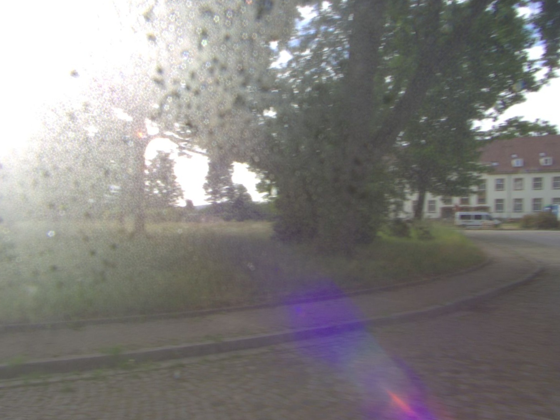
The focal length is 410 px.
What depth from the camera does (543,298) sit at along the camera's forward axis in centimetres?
863

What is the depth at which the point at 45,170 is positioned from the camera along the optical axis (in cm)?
3038

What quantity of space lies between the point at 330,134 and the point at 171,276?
5549 mm

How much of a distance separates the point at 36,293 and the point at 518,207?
90039mm

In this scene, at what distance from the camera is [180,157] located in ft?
86.9

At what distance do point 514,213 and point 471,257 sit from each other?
77.9 m

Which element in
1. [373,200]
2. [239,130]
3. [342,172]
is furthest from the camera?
[373,200]

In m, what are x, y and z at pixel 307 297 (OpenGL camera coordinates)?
(0.48, -1.52, -7.38)

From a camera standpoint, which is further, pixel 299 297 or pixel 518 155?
pixel 518 155

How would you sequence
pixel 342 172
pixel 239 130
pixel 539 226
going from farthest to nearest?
pixel 539 226
pixel 342 172
pixel 239 130

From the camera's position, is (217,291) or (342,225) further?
(342,225)

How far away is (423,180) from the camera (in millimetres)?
35230

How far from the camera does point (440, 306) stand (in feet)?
23.9

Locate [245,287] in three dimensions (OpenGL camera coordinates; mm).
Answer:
(-679, -1419, -7762)

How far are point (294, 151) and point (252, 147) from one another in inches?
300

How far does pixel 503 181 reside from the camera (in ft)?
271

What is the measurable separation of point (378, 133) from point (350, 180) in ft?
5.92

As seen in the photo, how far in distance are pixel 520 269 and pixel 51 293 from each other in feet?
40.3

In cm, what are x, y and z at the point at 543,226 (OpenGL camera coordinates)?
(3063, -198, -5130)

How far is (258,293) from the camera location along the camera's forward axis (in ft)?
23.7

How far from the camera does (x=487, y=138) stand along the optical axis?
35.0 metres

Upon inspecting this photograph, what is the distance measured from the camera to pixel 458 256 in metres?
14.0
